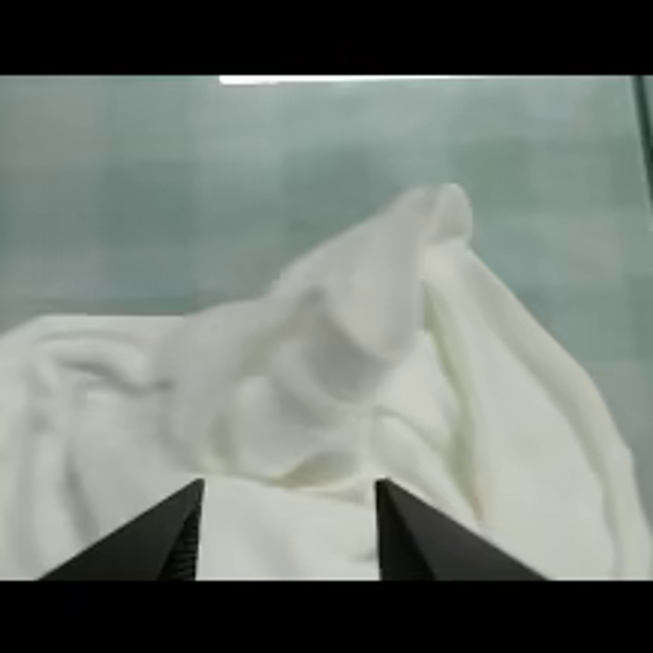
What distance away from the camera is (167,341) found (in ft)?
0.99

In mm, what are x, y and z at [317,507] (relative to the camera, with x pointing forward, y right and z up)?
(300, -4, -79)

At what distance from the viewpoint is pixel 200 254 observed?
311 millimetres

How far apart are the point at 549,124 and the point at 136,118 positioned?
0.20 meters

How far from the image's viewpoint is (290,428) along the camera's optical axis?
0.986ft

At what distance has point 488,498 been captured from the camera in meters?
0.32

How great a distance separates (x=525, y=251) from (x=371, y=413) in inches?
4.51

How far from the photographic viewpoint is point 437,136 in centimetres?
35.2

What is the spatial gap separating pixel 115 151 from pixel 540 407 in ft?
0.76

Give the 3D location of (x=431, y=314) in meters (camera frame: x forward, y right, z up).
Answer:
(0.329, 0.049, 0.006)

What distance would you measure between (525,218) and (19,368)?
0.25 metres

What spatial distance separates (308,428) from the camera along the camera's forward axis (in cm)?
30.3

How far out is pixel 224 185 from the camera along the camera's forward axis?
0.32m

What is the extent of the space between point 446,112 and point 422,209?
0.06 m

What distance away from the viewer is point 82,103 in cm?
31.9

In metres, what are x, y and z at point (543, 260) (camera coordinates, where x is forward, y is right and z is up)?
(0.349, 0.106, 0.032)

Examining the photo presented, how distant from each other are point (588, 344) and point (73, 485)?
0.25 m

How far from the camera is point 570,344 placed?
0.34 metres
